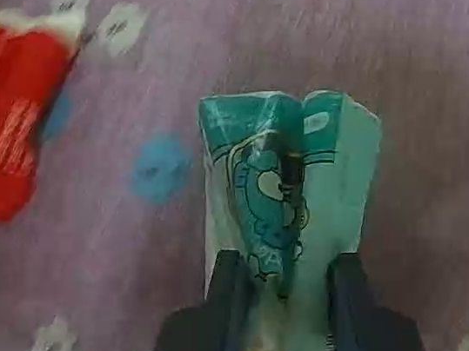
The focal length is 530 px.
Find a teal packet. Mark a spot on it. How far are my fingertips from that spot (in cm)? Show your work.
Where the fingertips would meet: pixel (285, 274), depth ≈ 12.9 cm
Teal packet: pixel (288, 169), depth ≈ 12.9 cm
Forward = object depth - fingertip depth = 12.9 - 12.9 = 0.0 cm
Right of the fingertips ≈ 0.1 cm
Down from the fingertips ≈ -2.6 cm
Total distance = √(forward² + right² + down²) = √(0.0² + 0.1² + (-2.6)²) = 2.6 cm
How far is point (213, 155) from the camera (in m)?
0.136
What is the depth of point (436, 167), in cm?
15.5
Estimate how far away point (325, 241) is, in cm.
12.1
